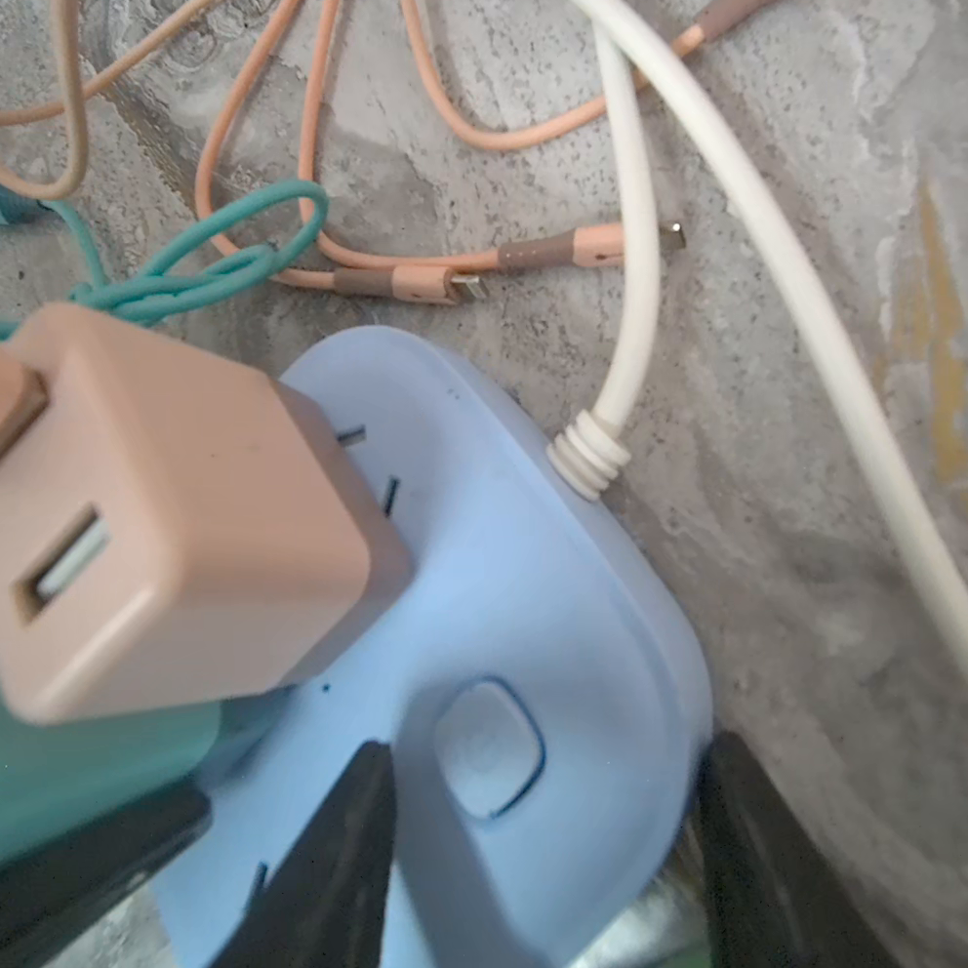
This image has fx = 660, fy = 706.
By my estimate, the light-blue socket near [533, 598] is four inches from the camera.
